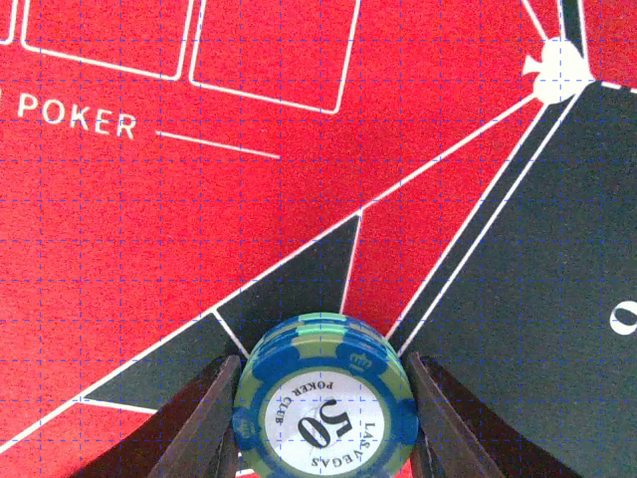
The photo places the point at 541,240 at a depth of 9.7cm.
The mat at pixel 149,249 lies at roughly 9.2cm from the camera.
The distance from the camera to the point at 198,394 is 7.1cm.
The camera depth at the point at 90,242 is 9.0cm.
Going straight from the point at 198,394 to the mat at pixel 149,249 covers 3.8cm.
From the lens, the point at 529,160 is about 9.5cm away.
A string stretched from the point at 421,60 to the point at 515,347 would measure 7.6cm.
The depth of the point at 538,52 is 9.3cm.
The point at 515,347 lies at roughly 10.0cm from the camera.
